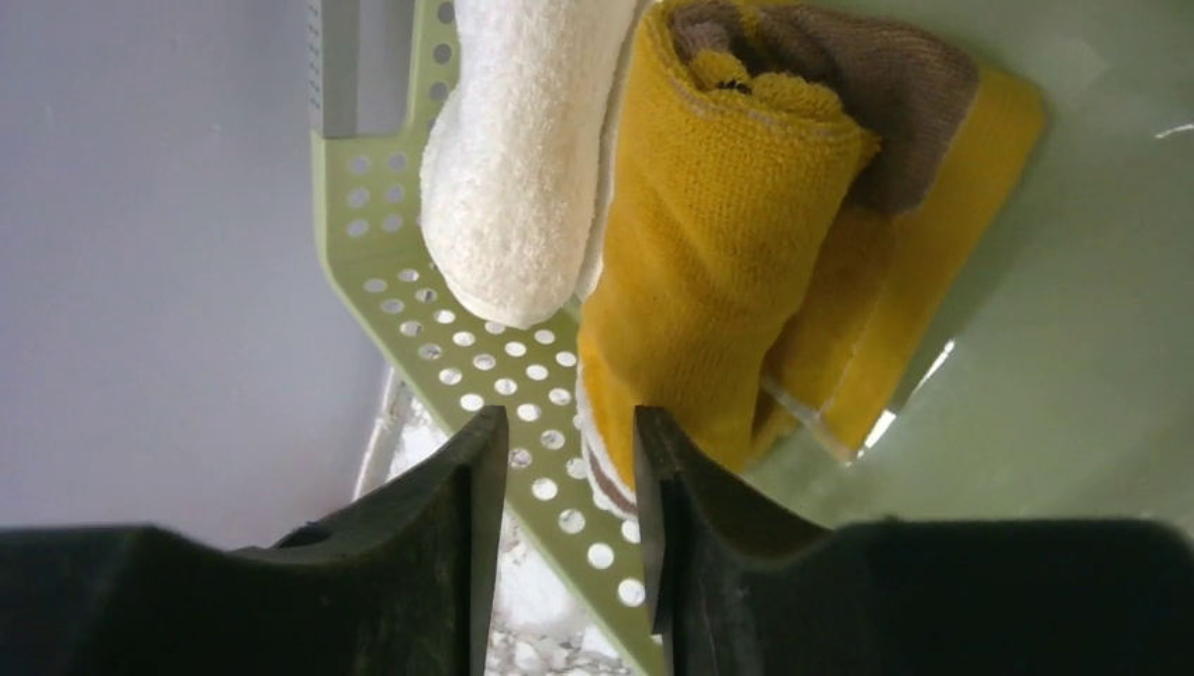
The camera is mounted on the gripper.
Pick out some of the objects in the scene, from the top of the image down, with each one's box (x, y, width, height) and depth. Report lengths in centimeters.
green plastic basket: [308, 0, 355, 675]; 26.6 cm
white towel: [421, 0, 221, 328]; 18.8 cm
yellow towel: [577, 0, 300, 513]; 12.1 cm
white towel: [574, 0, 88, 300]; 23.3 cm
yellow towel: [752, 6, 291, 455]; 13.2 cm

